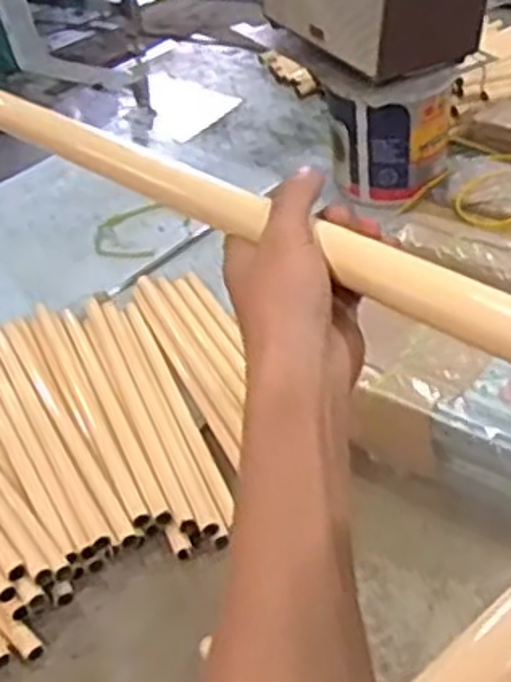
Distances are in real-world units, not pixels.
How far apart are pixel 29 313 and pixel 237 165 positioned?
27.79 inches

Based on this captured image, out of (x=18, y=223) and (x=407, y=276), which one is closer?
(x=407, y=276)

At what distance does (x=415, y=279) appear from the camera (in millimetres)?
436

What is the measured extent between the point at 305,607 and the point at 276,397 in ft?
0.305

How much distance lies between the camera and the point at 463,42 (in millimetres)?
1762

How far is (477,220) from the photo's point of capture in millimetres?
1824

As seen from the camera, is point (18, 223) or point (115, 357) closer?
point (115, 357)

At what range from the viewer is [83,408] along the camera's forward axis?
1.577 meters

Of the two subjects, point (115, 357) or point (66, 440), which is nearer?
point (66, 440)

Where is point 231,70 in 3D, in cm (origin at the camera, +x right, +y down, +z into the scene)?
(-7.0, -78.0, 264.4)

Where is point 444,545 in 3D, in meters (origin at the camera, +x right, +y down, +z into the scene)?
(0.274, 0.294, 1.378)

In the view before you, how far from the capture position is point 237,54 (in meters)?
2.703

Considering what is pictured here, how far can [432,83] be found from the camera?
1815mm

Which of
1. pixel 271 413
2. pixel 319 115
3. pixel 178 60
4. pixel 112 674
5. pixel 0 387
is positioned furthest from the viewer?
pixel 178 60

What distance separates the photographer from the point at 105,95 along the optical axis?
2.642m

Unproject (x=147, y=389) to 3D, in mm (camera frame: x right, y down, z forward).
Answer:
(-180, 78, 1597)

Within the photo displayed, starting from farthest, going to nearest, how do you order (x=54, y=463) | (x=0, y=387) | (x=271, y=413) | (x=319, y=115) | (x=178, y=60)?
(x=178, y=60), (x=319, y=115), (x=0, y=387), (x=54, y=463), (x=271, y=413)

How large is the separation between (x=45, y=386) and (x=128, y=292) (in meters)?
0.267

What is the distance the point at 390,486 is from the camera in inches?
57.47

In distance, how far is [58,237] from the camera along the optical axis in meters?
1.989

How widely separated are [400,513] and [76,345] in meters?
0.657

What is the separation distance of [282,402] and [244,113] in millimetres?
2101

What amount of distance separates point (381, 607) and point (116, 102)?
173.5 cm
